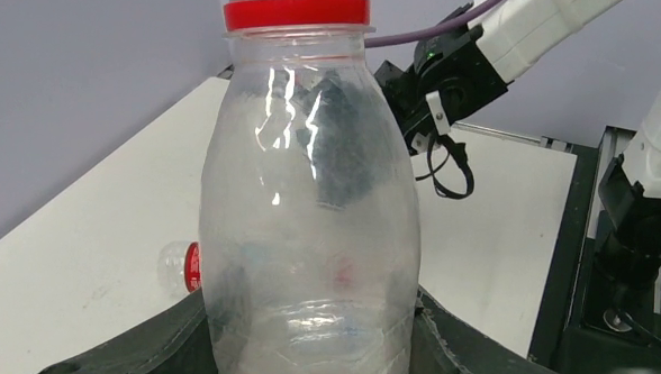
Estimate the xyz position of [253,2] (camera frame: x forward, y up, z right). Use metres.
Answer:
(0.094, 0.034, -0.014)

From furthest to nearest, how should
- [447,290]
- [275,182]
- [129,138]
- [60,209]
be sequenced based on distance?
[129,138] > [60,209] > [447,290] > [275,182]

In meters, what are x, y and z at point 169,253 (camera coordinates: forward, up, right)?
(0.569, -0.078, -0.189)

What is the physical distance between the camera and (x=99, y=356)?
0.080 metres

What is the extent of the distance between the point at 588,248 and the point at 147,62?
75.0 cm

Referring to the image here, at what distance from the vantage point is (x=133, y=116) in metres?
0.862

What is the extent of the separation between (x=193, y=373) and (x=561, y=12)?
0.377 meters

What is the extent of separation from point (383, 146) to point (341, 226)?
1.9 cm

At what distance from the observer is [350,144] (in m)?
0.096

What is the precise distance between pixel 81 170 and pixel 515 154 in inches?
27.28

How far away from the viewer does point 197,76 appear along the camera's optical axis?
3.238 feet

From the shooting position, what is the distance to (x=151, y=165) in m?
0.792

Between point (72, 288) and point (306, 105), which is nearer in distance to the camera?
point (306, 105)

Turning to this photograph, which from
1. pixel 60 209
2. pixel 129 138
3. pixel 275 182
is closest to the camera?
pixel 275 182

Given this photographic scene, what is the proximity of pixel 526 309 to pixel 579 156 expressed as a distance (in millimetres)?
326

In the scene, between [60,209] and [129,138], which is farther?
[129,138]

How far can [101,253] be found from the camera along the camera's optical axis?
65.0 centimetres

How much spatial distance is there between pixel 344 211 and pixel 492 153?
0.720 metres

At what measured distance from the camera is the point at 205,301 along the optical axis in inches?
4.20

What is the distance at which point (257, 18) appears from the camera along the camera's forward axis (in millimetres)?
94

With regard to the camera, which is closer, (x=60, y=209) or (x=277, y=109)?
(x=277, y=109)

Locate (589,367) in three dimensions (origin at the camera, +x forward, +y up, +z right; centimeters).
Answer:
(48.0, -18.6, 26.7)

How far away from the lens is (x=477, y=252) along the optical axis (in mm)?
615
